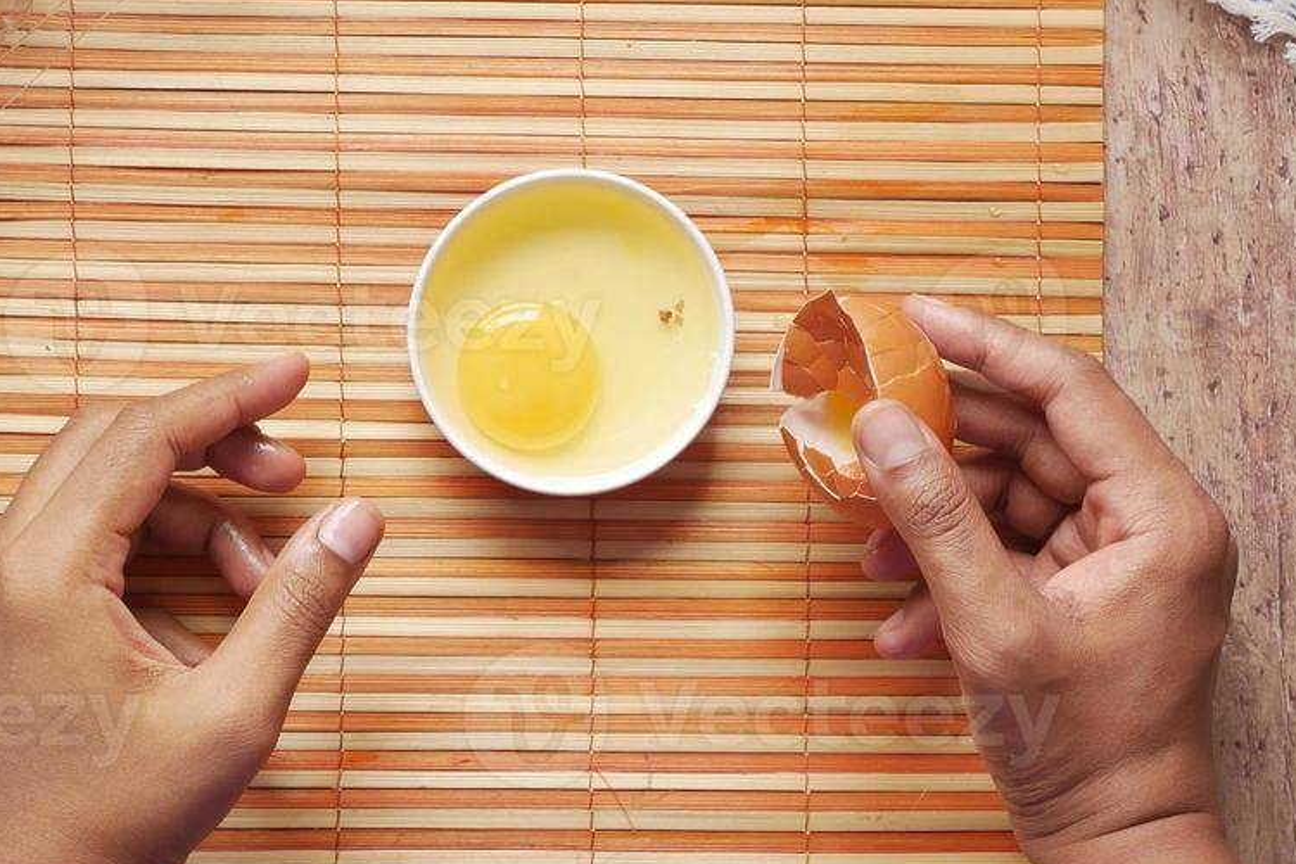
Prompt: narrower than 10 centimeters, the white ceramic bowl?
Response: Yes

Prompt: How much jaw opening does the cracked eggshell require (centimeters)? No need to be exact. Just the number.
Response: 4

